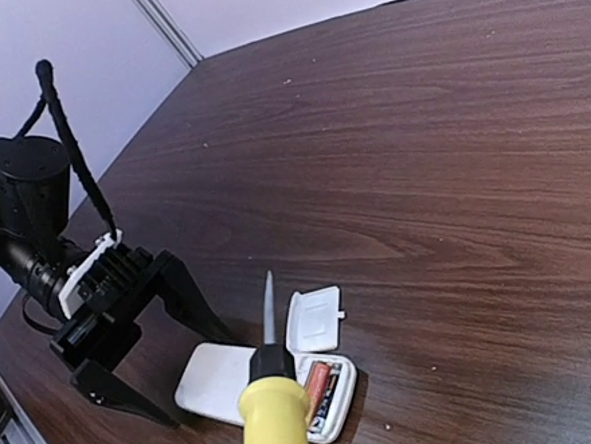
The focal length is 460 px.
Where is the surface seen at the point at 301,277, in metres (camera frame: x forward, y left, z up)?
(0.349, -0.005, -0.043)

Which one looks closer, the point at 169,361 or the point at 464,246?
the point at 464,246

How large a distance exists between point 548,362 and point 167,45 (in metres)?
0.942

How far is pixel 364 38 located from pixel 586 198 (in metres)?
0.400

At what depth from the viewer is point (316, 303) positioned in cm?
32.1

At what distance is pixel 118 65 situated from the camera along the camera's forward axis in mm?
834

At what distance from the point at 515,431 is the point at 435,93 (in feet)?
1.036

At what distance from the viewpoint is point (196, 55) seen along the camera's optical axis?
949 millimetres

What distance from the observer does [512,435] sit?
19.6cm

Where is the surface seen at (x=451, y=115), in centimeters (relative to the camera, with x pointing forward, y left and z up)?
(38.1, -13.9, 9.4)

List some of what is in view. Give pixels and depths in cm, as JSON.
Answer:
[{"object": "remote", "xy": [226, 381], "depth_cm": 29.4}]

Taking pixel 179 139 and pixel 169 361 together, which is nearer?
pixel 169 361

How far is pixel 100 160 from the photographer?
0.816 metres

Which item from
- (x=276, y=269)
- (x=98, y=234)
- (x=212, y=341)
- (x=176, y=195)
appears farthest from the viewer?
(x=98, y=234)

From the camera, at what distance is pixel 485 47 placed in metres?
0.419

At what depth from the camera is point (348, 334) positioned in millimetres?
292

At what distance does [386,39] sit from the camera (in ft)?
1.769

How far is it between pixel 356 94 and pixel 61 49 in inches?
23.50
